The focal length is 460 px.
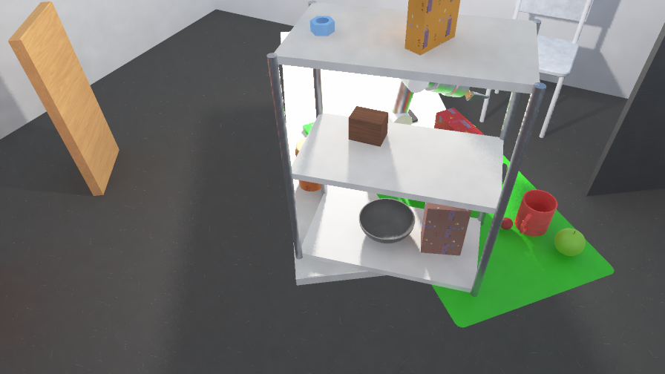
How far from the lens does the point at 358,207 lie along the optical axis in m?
1.268

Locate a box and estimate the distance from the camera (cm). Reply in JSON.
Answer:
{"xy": [444, 229], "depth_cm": 108.0}

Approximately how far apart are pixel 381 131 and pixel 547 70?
6.738 feet

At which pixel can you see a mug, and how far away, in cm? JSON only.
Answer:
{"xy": [534, 219], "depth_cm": 115.5}

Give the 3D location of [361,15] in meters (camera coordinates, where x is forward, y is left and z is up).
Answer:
(0.892, -0.055, 0.330)

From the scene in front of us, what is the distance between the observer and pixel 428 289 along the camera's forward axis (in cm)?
215.4

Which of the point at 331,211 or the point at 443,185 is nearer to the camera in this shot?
the point at 443,185

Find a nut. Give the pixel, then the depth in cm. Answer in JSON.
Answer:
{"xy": [322, 25], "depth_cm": 82.0}

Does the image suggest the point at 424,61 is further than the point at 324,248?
No

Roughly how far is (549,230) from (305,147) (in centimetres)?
67.8

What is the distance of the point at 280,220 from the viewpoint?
250.0cm

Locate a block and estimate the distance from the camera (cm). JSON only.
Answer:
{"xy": [368, 125], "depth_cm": 100.1}

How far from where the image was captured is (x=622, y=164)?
2.401 metres

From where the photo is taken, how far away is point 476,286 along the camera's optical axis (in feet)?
3.428

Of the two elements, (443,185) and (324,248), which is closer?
(443,185)

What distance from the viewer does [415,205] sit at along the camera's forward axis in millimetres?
1287

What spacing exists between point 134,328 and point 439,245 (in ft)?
5.101

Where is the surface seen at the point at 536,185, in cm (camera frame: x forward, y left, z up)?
(262.0, -115.3, 0.6)

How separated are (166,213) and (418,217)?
1756 mm

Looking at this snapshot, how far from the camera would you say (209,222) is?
2502mm

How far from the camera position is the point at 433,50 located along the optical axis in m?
0.784
